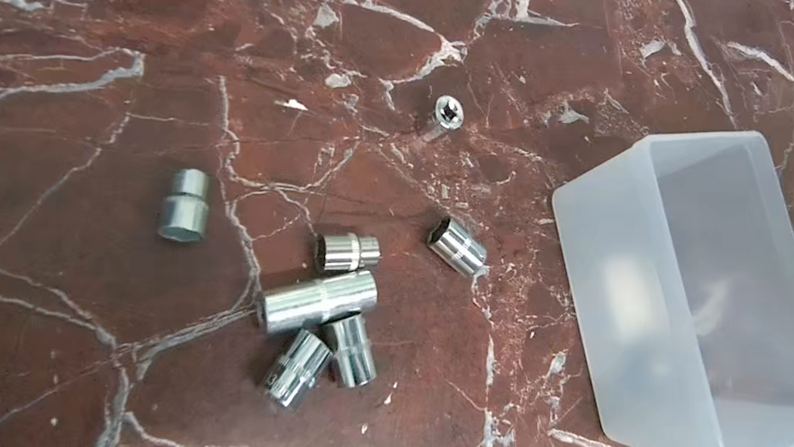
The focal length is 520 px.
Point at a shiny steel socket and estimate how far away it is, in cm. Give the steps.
Pixel: (290, 308)
Opposite edges: (258, 316), (376, 287)
Size in the image = √((376 - 258)² + (316 - 287)²) = 122 px
True size ≈ 4.9 cm
Distance from the camera = focal length · true size / size in the image = 520 · 4.9 / 122 = 20.9 cm
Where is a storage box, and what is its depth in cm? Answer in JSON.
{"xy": [722, 369], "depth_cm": 31.4}
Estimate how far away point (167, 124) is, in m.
0.211
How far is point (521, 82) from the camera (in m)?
0.313
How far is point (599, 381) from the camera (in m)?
0.275
